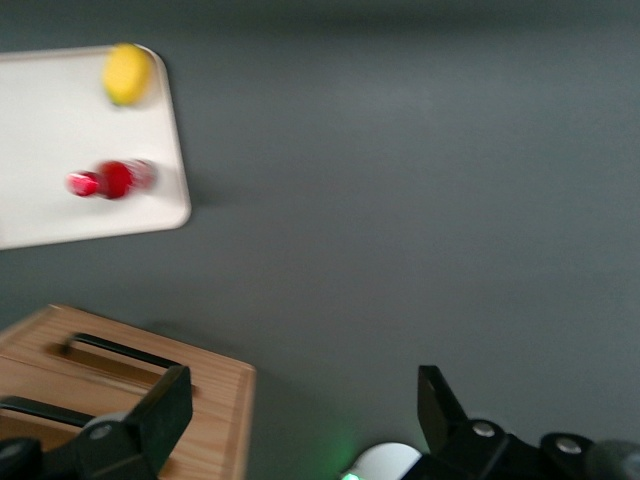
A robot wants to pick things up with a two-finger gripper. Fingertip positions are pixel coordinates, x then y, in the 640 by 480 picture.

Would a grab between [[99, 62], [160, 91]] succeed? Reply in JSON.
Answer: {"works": true}

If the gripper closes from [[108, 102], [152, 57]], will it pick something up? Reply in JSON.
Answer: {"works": true}

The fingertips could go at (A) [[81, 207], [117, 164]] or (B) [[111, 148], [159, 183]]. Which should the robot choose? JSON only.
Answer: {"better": "A", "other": "misses"}

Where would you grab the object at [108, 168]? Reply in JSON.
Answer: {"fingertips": [[74, 157], [126, 205]]}

